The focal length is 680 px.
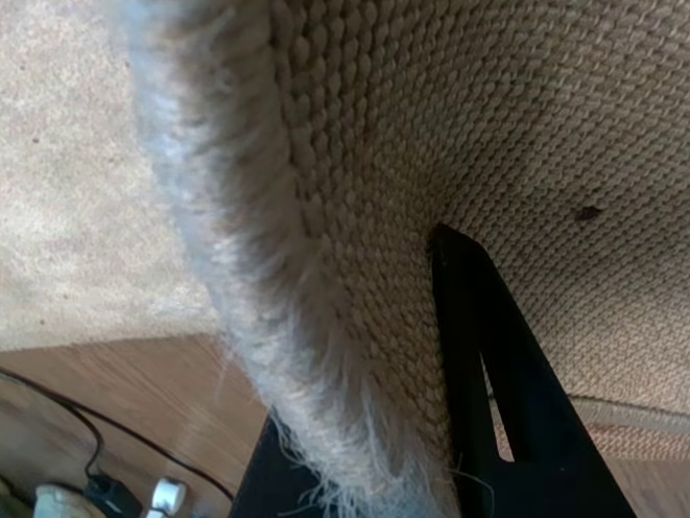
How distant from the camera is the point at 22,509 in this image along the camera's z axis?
47.10 inches

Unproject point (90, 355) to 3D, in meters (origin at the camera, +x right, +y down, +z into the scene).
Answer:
(-0.253, 0.097, 0.673)

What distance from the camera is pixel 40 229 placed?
0.50m

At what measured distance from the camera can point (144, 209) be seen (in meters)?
0.45

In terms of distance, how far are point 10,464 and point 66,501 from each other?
0.351 feet

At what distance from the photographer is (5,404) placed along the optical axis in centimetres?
85.6

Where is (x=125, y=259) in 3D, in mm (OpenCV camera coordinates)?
(-163, 1, 506)

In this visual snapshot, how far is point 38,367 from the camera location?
735 mm

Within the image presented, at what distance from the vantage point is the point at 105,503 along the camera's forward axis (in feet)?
3.21

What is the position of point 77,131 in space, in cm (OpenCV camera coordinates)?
(-16.0, -7.7, 41.0)

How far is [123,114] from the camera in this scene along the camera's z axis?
39.0cm

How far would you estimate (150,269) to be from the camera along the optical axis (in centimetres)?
50.6

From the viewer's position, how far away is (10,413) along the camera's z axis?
34.63 inches
